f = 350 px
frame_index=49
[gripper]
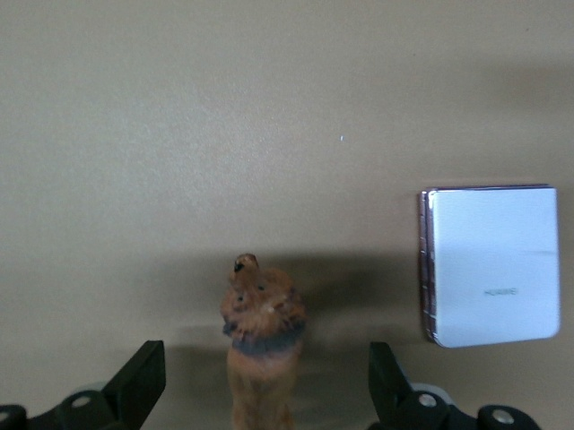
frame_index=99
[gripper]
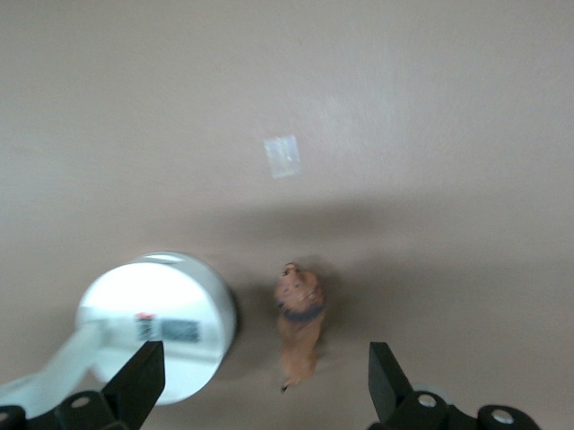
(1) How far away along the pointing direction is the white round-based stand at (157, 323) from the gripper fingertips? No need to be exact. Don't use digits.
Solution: eleven centimetres
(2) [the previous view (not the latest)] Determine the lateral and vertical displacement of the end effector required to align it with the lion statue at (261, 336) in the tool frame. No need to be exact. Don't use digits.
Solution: left zero centimetres and up two centimetres
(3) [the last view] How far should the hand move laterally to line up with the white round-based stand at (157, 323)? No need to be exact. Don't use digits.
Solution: left nine centimetres
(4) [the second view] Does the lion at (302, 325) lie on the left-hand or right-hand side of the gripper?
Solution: right
